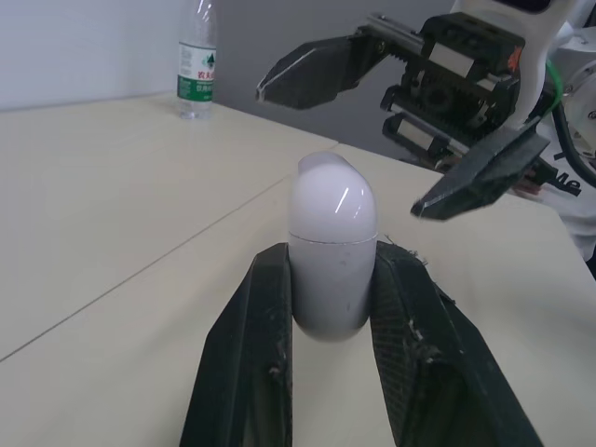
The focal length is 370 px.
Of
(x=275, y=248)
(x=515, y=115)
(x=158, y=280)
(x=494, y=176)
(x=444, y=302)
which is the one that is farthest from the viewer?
(x=158, y=280)

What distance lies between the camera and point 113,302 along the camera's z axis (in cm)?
24.5

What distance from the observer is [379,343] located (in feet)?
0.248

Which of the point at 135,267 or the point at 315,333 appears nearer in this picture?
the point at 315,333

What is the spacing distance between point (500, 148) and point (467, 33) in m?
0.055

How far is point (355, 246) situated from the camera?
0.076 metres

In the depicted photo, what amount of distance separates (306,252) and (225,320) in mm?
23

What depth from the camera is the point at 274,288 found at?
7.2cm

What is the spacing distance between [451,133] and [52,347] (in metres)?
0.237

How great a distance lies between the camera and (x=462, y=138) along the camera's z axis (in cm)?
15.4

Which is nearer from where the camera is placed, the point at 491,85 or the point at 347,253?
the point at 347,253

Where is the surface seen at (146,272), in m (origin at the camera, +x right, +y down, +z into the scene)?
(-0.116, 0.037, 0.279)

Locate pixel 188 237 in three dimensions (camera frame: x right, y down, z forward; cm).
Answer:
(-10.0, 1.2, 33.2)

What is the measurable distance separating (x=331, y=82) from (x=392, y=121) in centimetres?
3.6

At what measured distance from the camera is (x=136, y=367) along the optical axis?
206 mm

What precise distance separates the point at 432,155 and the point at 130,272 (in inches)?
8.95

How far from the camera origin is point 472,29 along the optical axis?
0.476ft

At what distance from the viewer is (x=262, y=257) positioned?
8.5 cm

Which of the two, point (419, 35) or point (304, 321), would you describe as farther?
point (419, 35)

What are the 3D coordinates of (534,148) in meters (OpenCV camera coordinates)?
(0.090, -0.029, 0.139)

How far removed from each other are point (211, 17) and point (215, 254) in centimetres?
52.2

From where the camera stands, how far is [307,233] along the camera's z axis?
7.9 centimetres

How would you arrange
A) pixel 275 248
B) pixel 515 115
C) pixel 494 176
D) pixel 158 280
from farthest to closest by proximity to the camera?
1. pixel 158 280
2. pixel 515 115
3. pixel 494 176
4. pixel 275 248
